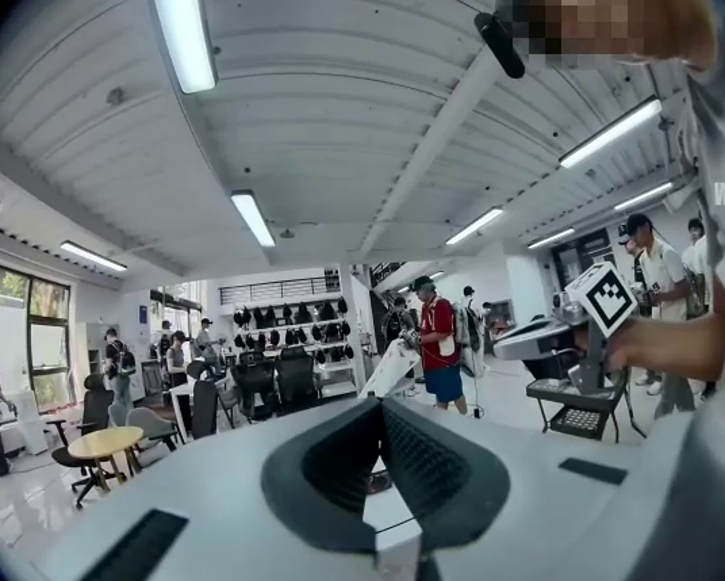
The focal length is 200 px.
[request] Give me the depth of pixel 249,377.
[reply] around 2.11m
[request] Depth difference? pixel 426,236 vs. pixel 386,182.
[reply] around 1.77m
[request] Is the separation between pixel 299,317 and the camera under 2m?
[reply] no
